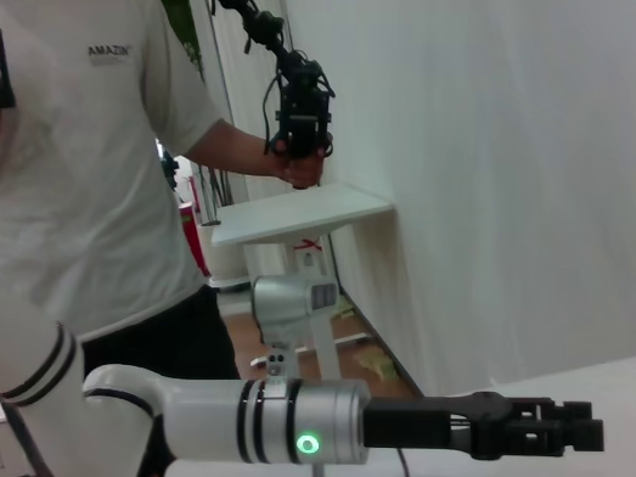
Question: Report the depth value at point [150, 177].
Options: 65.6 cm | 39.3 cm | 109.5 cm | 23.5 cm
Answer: 109.5 cm

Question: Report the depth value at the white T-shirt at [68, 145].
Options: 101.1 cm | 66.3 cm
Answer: 101.1 cm

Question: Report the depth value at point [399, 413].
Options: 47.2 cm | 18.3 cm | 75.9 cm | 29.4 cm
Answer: 47.2 cm

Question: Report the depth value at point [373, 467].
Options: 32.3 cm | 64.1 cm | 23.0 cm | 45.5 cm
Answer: 64.1 cm

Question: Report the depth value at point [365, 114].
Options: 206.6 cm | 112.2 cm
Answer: 206.6 cm

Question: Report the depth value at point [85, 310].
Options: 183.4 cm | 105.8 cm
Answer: 105.8 cm

